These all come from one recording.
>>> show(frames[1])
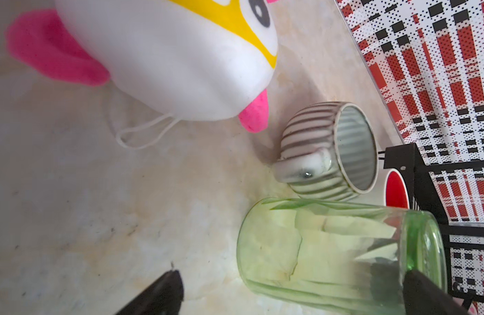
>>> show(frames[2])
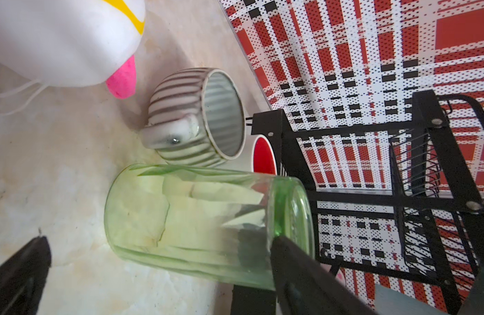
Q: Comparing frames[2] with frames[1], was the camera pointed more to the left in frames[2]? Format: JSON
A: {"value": "no"}
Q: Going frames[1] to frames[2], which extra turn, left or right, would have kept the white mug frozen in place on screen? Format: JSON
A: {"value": "left"}
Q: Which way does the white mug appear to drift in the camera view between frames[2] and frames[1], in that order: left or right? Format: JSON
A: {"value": "right"}
